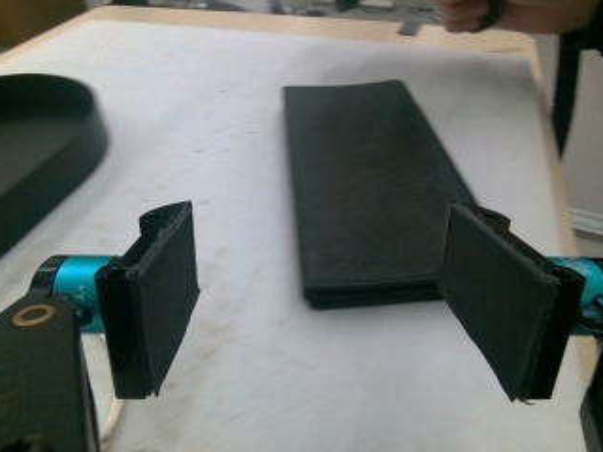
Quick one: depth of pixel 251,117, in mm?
313 mm, roughly.
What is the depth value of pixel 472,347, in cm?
That's 17.4 cm.
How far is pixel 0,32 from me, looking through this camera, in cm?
210.3 cm or so.
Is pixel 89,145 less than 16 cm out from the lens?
no
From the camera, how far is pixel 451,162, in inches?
Looks like 9.4 in.
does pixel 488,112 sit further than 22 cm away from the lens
yes
